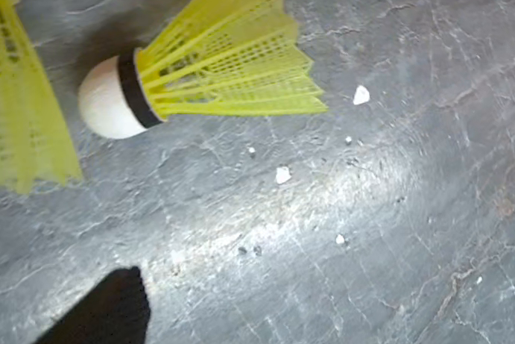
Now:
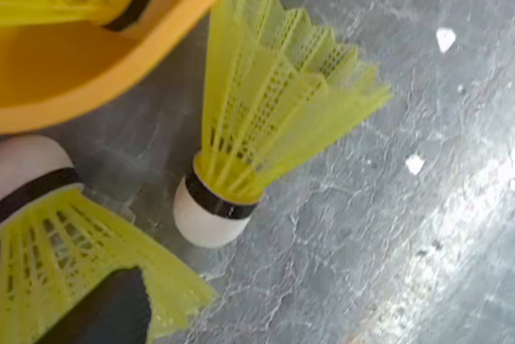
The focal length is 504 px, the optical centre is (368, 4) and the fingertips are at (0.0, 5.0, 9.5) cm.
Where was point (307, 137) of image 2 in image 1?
[241, 99]
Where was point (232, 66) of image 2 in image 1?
[240, 5]
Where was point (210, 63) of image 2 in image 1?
out of view
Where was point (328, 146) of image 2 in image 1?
[231, 115]
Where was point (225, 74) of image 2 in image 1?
[229, 9]
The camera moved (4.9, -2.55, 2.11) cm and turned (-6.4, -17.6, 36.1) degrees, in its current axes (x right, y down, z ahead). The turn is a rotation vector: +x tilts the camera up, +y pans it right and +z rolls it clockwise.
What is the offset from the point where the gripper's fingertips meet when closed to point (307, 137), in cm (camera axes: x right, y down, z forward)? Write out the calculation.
Match in image 1: (241, 99)
Lens distortion: small
Corrected for the turn = (241, 99) rotated by (6.4, 17.6, -36.1) degrees = (450, 52)
Parallax in x = 450 - 307 = 143 px
Pixels from centre = 450 - 368 = 82 px
Depth = (focal length * move right - pixels from centre * move ahead) / parallax = (504 * 4.9 - 82 * 2.11) / 143 = (2469.6 - 173.02) / 143 = 2296.58 / 143 = 16.1 cm
Right of the camera: about -1.9 cm
Down from the camera: about 4.0 cm
From the fingertips = (right, down, depth) - fingertips = (-1.9, 4.0, 16.1) - (0.0, 5.0, 9.5) = (-1.9, -1.0, 6.6) cm
Between the fingers? no
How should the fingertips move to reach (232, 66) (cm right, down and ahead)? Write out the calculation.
Match in image 1: (240, 5)
Lens distortion: small
Corrected for the turn = (240, 5) rotated by (6.4, 17.6, -36.1) degrees = (395, -21)
Parallax in x = 395 - 232 = 163 px
Pixels from centre = 395 - 368 = 27 px
Depth = (focal length * move right - pixels from centre * move ahead) / parallax = (504 * 4.9 - 27 * 2.11) / 163 = (2469.6 - 56.97) / 163 = 2412.63 / 163 = 14.8 cm
Right of the camera = (x - centre x) * depth / focal length = (232 - 368) * 14.8 / 504 = -4.0 cm
Down from the camera = (y - centre y) * depth / focal length = (66 - 4) * 14.8 / 504 = 1.8 cm
From the fingertips = (right, down, depth) - fingertips = (-4.0, 1.8, 14.8) - (0.0, 5.0, 9.5) = (-4.0, -3.2, 5.3) cm
Between the fingers? no
